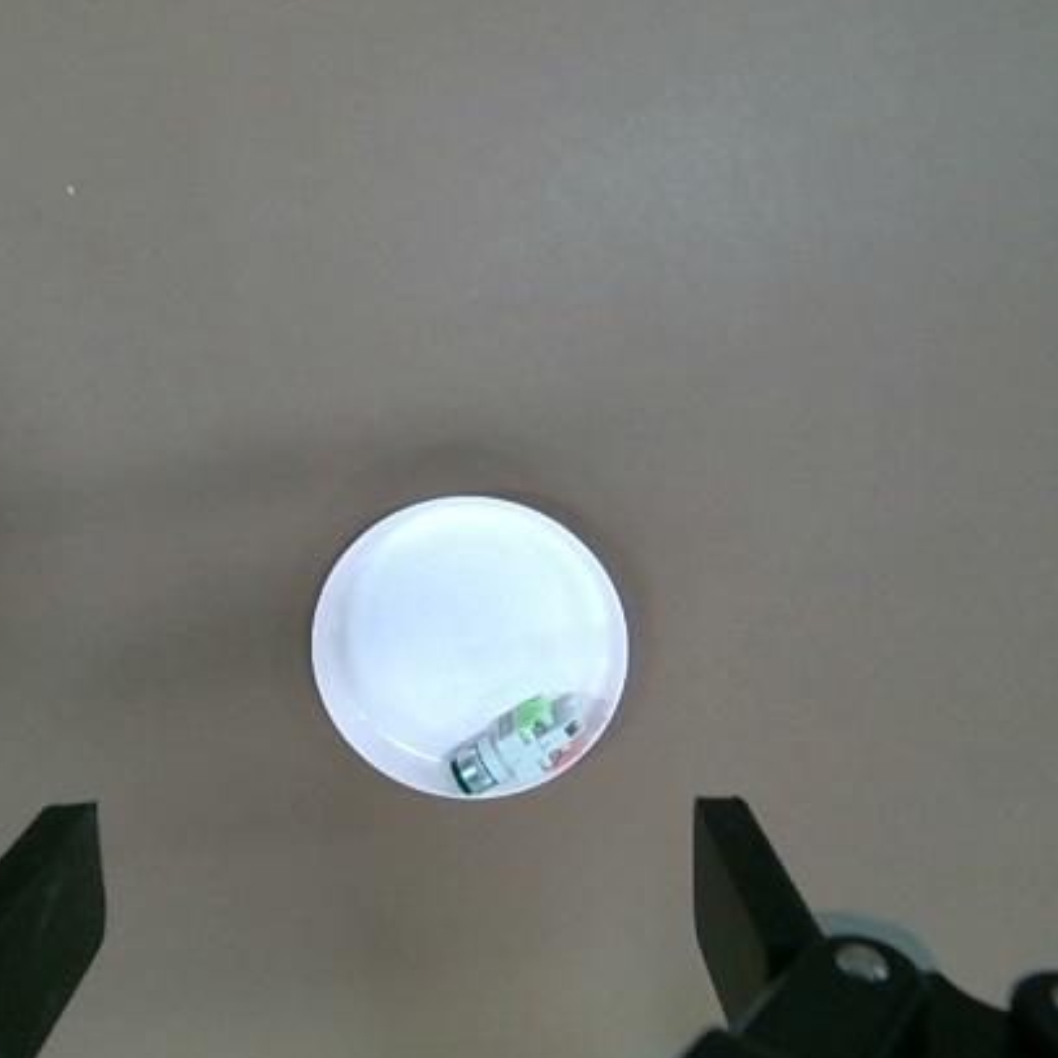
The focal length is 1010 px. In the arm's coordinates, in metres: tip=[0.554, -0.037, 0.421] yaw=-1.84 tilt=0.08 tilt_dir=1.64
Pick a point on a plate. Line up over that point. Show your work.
Plate: pixel (466, 606)
Spot straight below the gripper: (489, 452)
Offset right in the image: about -0.014 m
Offset up in the image: about -0.092 m
Image right, in the arm's axes = (cos(yaw), sin(yaw)) = (cos(-1.84), sin(-1.84)) = (-0.266, -0.964)
Image up, in the arm's axes = (-sin(yaw), cos(yaw)) = (0.964, -0.266)
Move = offset right * image right + offset up * image up = -0.014 * (-0.266, -0.964) + (-0.092) * (0.964, -0.266) = (-0.085, 0.038) m
Goal = tip + move = (0.554, -0.037) + (-0.085, 0.038) = (0.469, 0.001) m
Length of the move = sqrt((-0.085)^2 + 0.038^2) = 0.093 m
Lined up already (within 0.02 m)? 0.093 >= 0.02, so no
